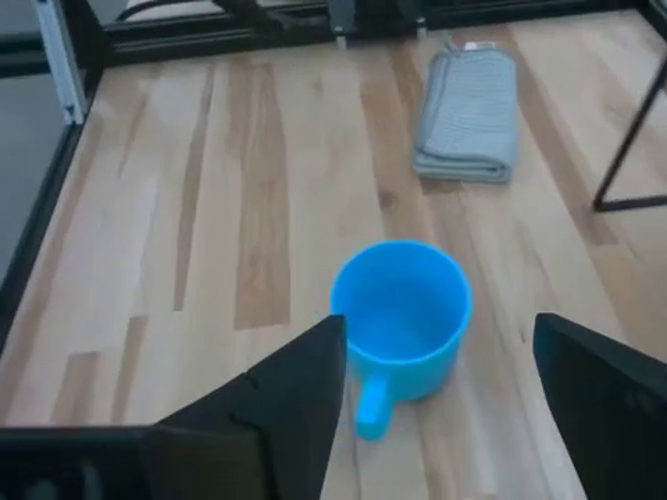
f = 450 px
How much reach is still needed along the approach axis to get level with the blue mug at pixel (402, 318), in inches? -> The blue mug at pixel (402, 318) is 8.5 in ahead.
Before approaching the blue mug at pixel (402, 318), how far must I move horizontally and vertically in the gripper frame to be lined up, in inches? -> To line the gripper up with the blue mug at pixel (402, 318) in its own frame, it should move 0.3 in to the left and 4.6 in down.
